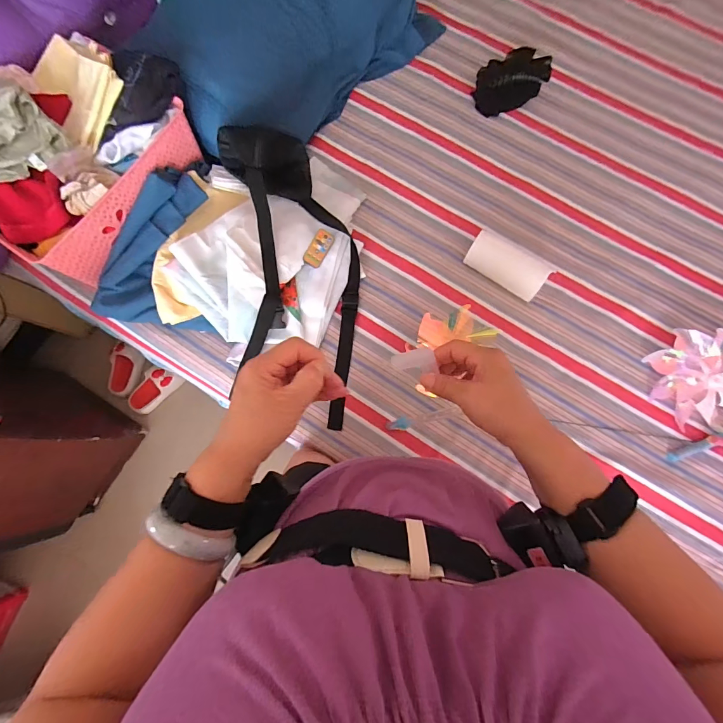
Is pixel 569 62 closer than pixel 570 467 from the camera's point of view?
No

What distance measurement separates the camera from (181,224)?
30.18 inches

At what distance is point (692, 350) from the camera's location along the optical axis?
777 mm

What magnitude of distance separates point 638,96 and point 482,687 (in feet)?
4.563

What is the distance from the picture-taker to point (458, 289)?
0.855 metres

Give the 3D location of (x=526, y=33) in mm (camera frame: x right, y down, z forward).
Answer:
(460, -913, 1038)

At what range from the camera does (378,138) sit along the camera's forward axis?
3.050 feet

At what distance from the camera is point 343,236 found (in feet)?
2.718

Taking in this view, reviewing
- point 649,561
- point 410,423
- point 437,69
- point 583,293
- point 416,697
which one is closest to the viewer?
point 416,697

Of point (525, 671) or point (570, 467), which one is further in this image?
point (570, 467)

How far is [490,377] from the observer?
32.5 cm

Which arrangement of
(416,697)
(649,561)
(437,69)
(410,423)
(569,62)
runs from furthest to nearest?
(569,62) > (437,69) > (410,423) > (649,561) > (416,697)

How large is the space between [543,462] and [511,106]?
0.962 meters

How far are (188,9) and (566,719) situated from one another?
1.151 meters

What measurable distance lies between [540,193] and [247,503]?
977mm

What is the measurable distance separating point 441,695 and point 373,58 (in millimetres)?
1173

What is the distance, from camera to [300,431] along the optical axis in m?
0.787

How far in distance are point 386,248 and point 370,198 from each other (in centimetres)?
13.9

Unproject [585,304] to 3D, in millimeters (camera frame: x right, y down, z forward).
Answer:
(491, -124, 816)

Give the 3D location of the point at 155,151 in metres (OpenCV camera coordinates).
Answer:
(-0.391, -0.397, 0.706)

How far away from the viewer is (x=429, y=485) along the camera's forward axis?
30.6cm

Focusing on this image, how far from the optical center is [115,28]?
831 millimetres

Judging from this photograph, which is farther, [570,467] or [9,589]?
[9,589]
